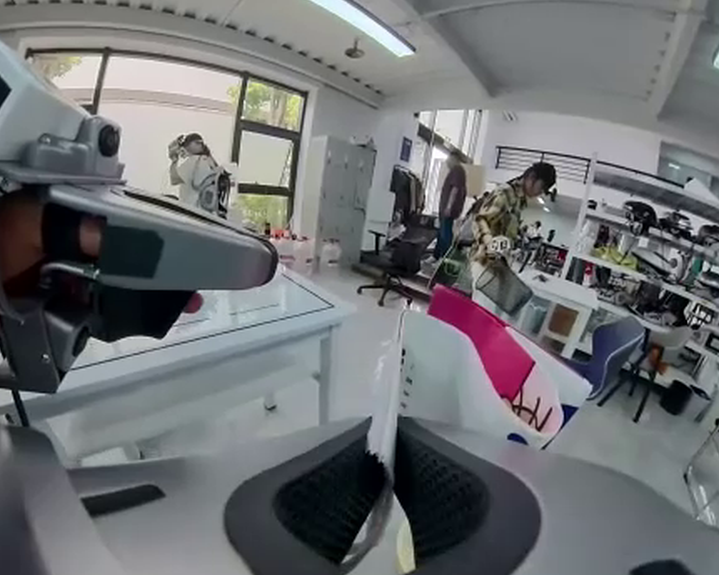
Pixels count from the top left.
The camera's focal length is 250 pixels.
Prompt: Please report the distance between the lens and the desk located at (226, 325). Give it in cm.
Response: ~51.4 centimetres

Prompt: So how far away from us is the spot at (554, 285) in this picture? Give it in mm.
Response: ~1542 millimetres

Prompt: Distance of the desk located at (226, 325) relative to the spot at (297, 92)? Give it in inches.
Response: ~157.4 inches

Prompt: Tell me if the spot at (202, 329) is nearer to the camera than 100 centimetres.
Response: Yes

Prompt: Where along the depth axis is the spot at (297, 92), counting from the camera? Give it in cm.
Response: ~318.6 centimetres

